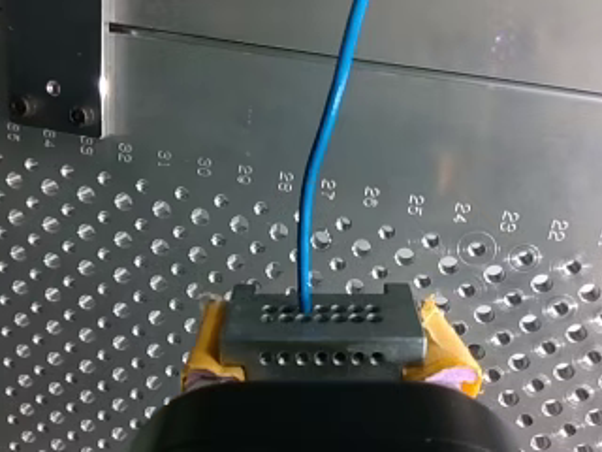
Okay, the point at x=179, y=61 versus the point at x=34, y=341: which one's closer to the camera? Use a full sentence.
Between the point at x=179, y=61 and the point at x=34, y=341, the one closer to the camera is the point at x=179, y=61.
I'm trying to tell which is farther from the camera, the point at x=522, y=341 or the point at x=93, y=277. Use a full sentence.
Between the point at x=522, y=341 and the point at x=93, y=277, the one lying at greater depth is the point at x=93, y=277.
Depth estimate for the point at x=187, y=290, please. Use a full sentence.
From the look of it, the point at x=187, y=290 is 290 millimetres from the camera.
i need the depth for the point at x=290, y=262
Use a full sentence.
Seen from the camera, the point at x=290, y=262 lies at a depth of 272 millimetres.
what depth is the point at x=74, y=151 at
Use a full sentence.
The point at x=74, y=151 has a depth from the camera of 281 millimetres.
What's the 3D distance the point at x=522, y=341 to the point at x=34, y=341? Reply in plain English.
Straight-line distance, the point at x=522, y=341 to the point at x=34, y=341: 260 millimetres.
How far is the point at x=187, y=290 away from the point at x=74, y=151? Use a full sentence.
The distance from the point at x=187, y=290 to the point at x=74, y=151 is 87 millimetres.
